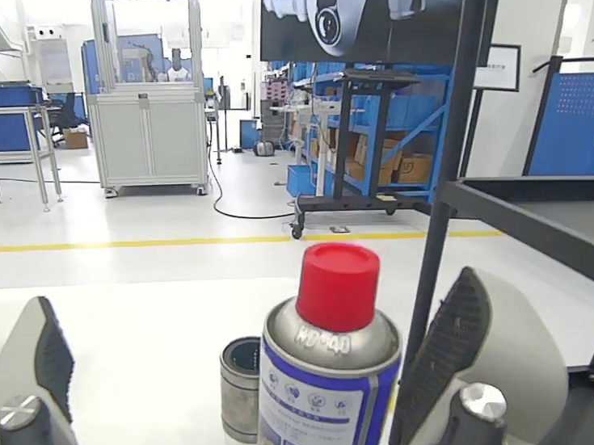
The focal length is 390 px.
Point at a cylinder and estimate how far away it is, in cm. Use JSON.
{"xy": [240, 392], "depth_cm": 28.2}
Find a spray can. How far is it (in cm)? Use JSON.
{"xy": [329, 392], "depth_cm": 15.8}
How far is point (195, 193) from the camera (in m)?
3.43
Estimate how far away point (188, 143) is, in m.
3.15
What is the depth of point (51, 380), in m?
0.10
